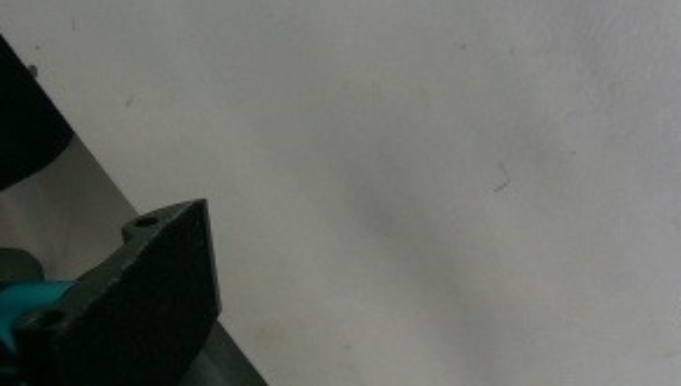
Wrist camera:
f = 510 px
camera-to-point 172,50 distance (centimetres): 15
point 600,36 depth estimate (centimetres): 13
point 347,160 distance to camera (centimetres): 15
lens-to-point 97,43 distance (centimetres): 15
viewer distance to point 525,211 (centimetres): 15
